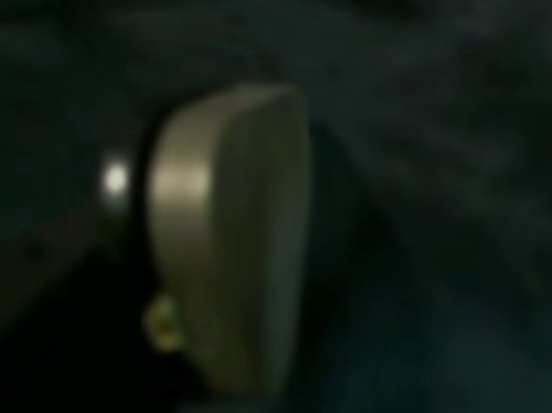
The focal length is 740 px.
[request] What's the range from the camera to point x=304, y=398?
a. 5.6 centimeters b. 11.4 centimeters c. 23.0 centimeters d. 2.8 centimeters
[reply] b. 11.4 centimeters
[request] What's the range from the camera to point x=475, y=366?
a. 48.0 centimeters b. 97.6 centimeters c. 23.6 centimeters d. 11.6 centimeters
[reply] d. 11.6 centimeters
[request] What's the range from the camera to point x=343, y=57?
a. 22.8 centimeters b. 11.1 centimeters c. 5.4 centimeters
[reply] b. 11.1 centimeters
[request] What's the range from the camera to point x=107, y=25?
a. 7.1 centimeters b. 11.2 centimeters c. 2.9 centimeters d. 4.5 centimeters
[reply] b. 11.2 centimeters
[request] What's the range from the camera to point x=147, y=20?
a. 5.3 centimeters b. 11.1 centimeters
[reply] b. 11.1 centimeters
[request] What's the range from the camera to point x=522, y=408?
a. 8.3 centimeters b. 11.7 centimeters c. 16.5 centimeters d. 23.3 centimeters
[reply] b. 11.7 centimeters
